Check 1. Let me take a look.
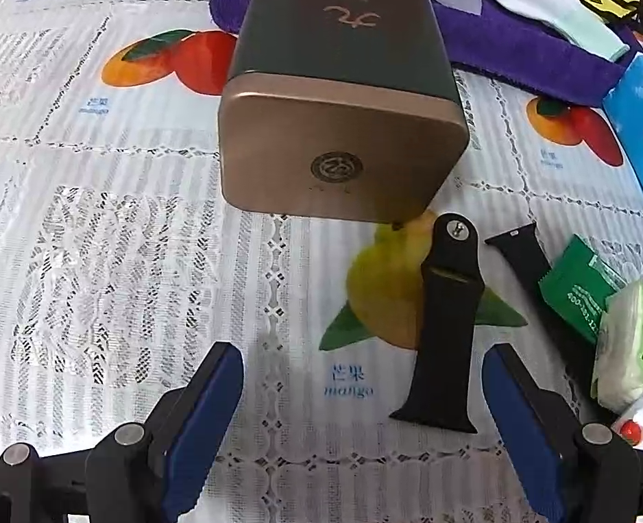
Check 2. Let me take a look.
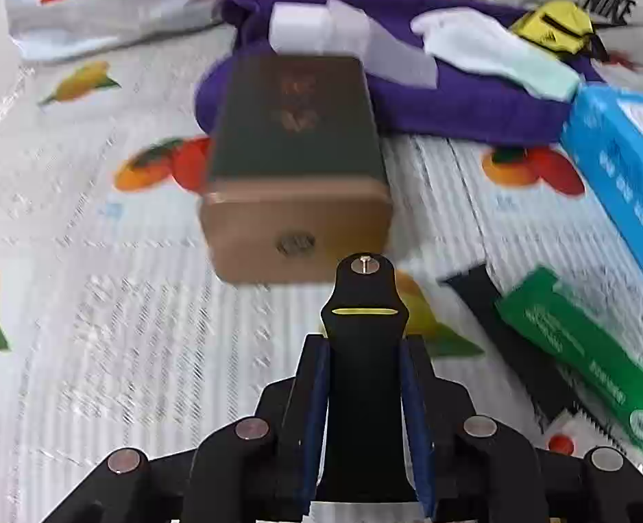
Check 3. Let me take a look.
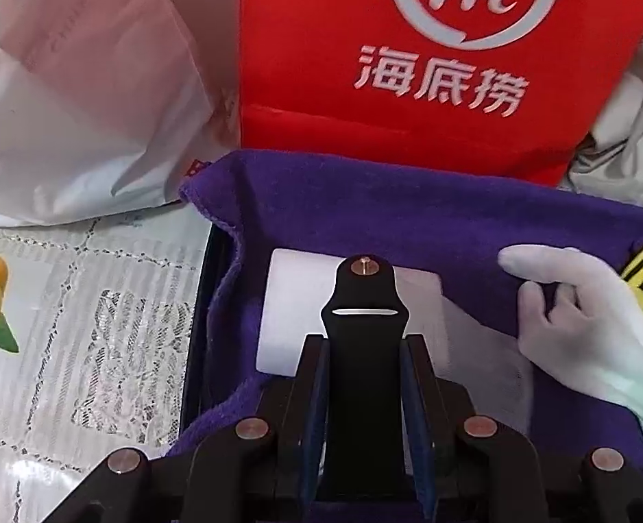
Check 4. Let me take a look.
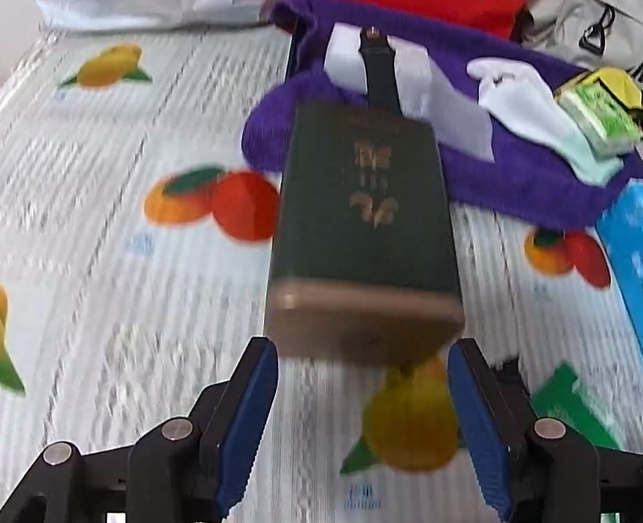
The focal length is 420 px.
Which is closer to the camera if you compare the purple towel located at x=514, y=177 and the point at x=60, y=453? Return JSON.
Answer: {"result": "point at x=60, y=453"}
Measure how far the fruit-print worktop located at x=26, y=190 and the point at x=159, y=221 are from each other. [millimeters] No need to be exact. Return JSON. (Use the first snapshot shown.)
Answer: {"result_mm": 69}
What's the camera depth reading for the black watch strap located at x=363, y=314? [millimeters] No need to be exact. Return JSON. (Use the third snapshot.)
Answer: {"result_mm": 131}
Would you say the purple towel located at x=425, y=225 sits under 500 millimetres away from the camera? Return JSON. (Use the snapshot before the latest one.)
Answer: {"result": true}
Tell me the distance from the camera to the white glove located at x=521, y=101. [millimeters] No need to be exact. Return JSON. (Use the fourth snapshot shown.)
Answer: {"result_mm": 306}
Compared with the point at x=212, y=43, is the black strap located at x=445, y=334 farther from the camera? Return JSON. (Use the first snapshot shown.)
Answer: {"result": false}
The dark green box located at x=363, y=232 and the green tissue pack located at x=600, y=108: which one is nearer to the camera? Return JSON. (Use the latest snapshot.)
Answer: {"result": "dark green box"}
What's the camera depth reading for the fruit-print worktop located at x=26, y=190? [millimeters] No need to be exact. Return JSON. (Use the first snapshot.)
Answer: {"result_mm": 151}
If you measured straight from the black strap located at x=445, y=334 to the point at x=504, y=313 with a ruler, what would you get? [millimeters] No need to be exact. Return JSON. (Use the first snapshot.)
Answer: {"result_mm": 31}
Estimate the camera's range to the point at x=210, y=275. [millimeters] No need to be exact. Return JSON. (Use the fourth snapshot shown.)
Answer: {"result_mm": 218}
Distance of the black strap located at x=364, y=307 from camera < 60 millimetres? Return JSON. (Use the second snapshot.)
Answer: {"result": false}
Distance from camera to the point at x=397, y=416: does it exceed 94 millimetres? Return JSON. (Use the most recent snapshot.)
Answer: {"result": true}
